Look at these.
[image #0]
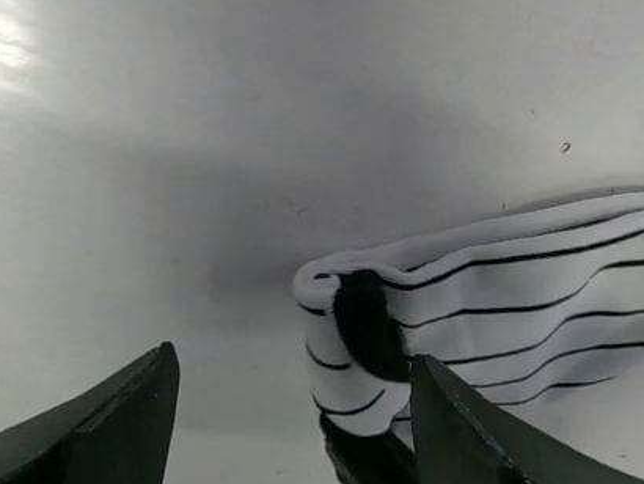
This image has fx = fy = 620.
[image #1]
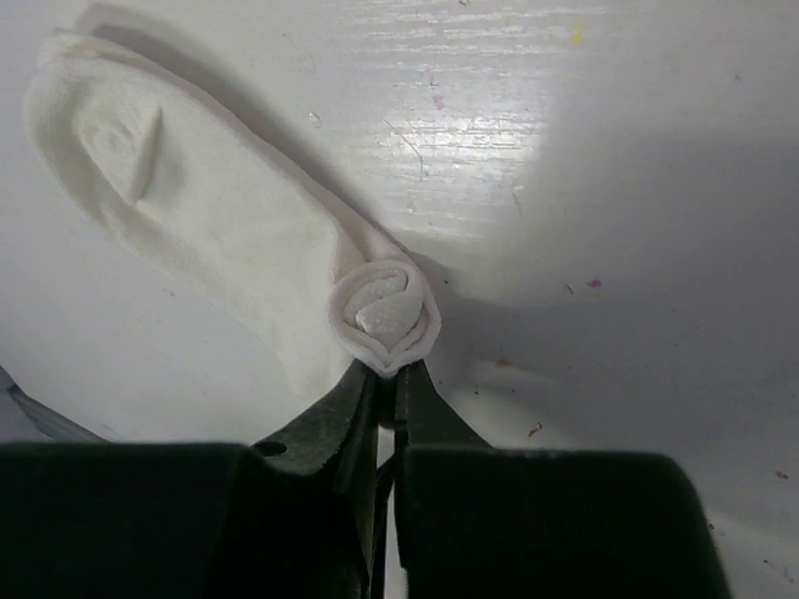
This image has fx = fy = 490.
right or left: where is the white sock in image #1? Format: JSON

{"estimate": "left"}

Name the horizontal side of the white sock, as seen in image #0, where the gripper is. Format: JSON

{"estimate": "left"}

